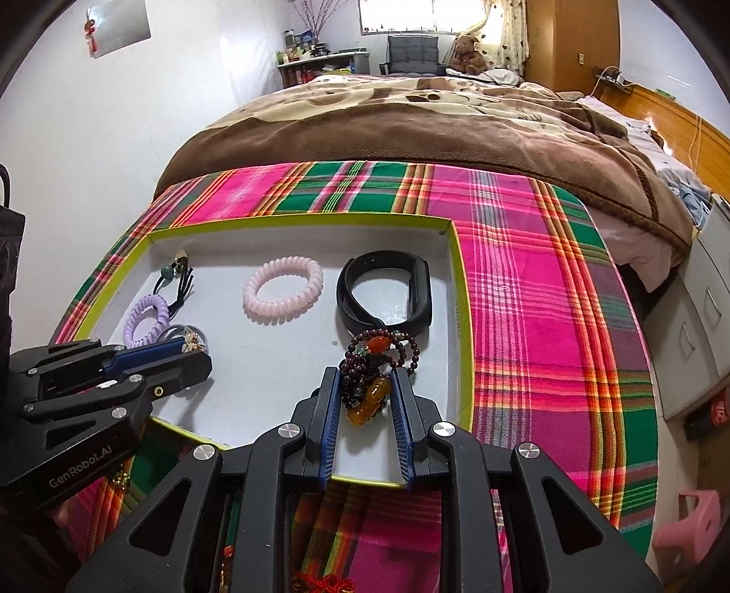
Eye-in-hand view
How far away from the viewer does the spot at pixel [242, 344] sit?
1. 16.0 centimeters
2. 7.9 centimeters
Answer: 1
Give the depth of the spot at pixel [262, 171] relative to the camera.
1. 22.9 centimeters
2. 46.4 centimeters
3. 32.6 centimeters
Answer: 3
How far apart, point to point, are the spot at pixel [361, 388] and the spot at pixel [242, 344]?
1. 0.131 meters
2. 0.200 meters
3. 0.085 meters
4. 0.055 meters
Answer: 3
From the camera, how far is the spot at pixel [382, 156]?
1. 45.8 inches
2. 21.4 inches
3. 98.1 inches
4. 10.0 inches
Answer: 2
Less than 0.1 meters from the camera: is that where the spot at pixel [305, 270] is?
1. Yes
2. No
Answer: 2
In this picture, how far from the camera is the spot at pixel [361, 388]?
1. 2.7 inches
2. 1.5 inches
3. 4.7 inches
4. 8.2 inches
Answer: 3
